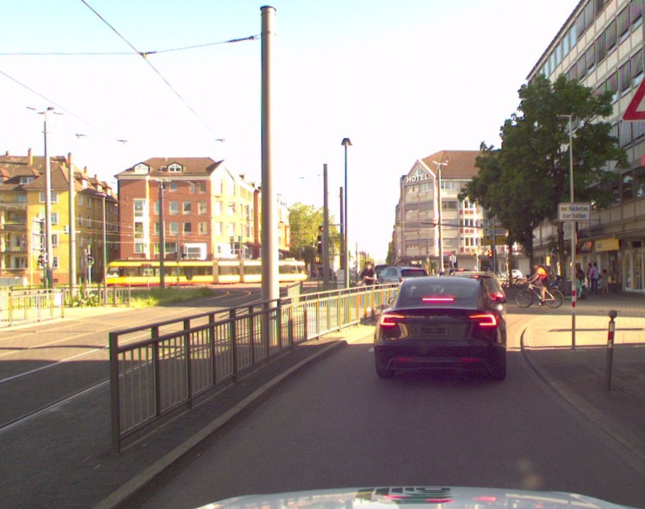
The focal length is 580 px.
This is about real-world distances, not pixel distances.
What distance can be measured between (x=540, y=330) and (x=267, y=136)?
7.51 m

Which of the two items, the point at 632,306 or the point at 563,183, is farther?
the point at 563,183

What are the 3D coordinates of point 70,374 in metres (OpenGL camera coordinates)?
(-3.46, -1.67, -8.65)

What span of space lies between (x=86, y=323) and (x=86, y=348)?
633cm

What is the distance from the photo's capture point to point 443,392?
7.14 metres

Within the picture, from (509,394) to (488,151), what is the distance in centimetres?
3990

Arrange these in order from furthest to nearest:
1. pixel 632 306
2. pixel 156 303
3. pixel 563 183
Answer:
pixel 563 183 > pixel 156 303 > pixel 632 306

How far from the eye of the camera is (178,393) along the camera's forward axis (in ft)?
19.5

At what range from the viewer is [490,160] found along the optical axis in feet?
123

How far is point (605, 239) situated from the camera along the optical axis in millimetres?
30550

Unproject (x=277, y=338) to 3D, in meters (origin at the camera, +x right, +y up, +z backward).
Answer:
(-0.65, -1.35, -9.43)

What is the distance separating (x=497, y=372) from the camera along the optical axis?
7.77 metres

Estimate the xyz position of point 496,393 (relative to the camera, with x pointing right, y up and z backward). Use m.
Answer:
(2.15, -1.68, -6.81)

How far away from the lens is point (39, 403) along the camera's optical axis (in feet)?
22.4

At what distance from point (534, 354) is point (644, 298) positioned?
18.3m

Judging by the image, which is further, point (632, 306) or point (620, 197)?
point (620, 197)

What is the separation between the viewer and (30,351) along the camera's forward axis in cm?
1122

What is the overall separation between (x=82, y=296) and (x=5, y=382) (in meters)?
17.8

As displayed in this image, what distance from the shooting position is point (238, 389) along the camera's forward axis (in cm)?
692

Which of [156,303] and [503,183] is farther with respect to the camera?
[503,183]

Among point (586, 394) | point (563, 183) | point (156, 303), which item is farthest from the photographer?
point (563, 183)

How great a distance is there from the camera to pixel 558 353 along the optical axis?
9639mm

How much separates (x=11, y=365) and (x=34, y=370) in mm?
740
